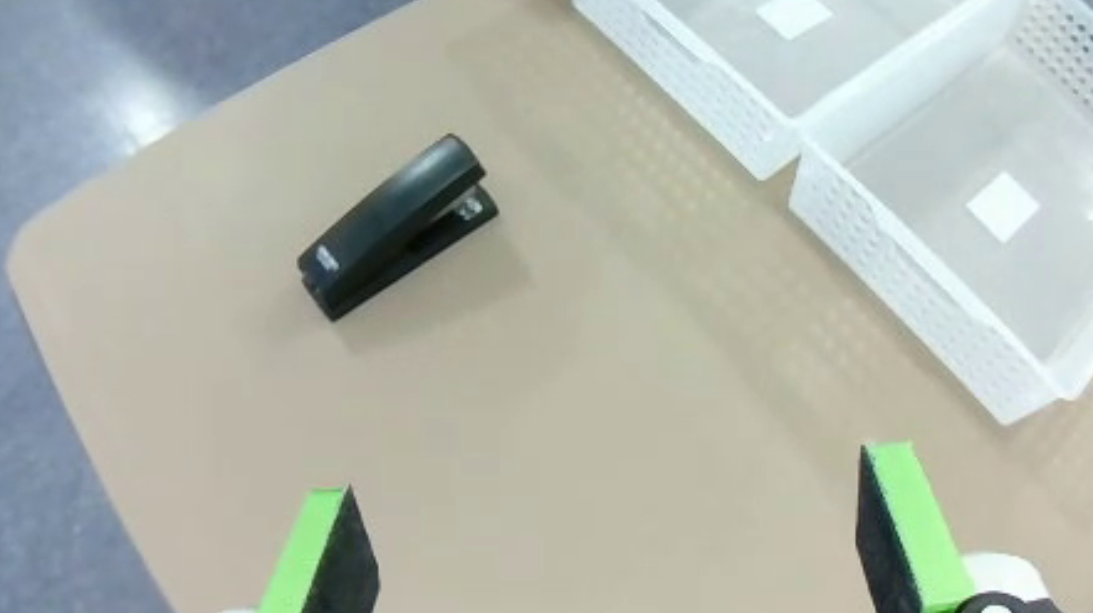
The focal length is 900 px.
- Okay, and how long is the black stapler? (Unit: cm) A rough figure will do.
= 12
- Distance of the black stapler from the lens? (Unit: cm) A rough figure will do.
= 48
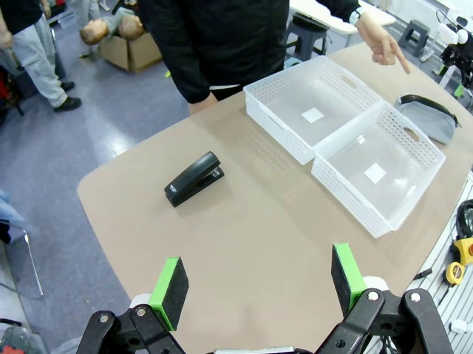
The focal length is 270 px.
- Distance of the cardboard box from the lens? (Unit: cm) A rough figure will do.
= 195
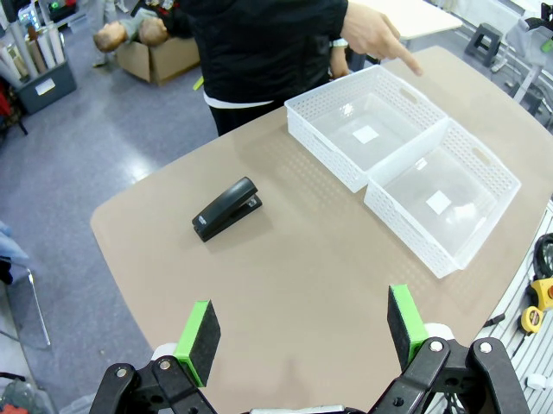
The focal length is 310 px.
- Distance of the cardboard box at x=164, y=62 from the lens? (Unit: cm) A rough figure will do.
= 198
